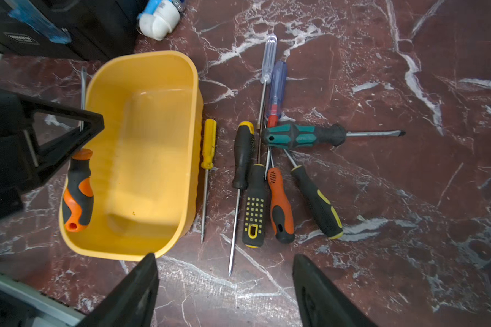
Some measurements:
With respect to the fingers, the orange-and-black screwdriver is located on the left.
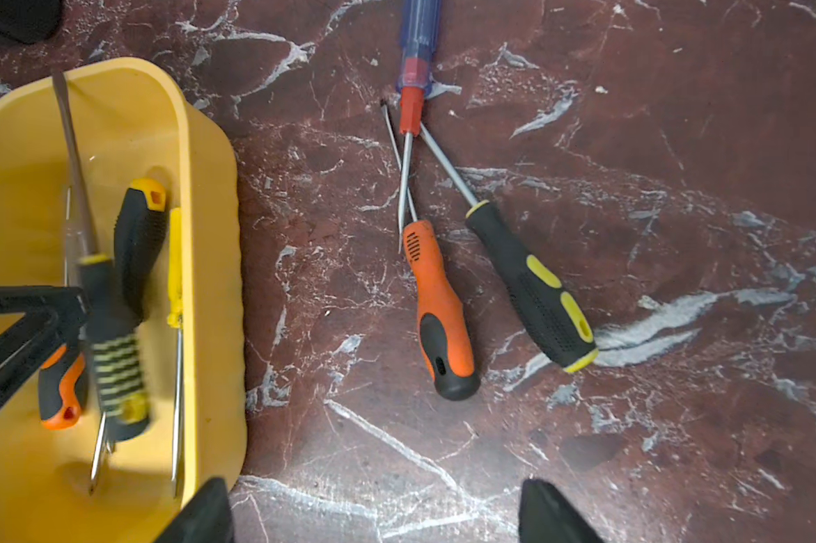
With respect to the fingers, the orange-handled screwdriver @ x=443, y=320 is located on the right.
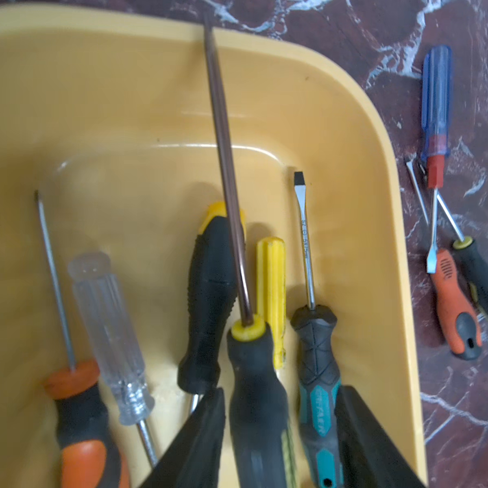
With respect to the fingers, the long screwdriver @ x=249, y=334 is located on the left.
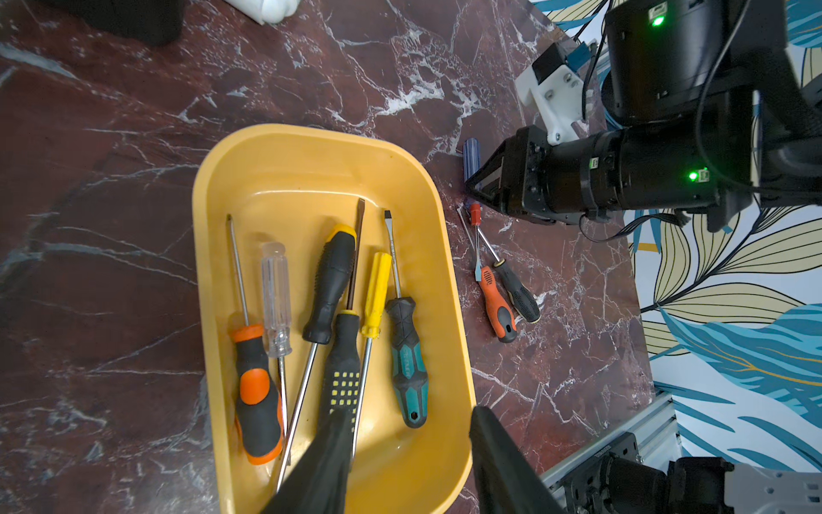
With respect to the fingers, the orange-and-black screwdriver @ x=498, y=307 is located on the right.
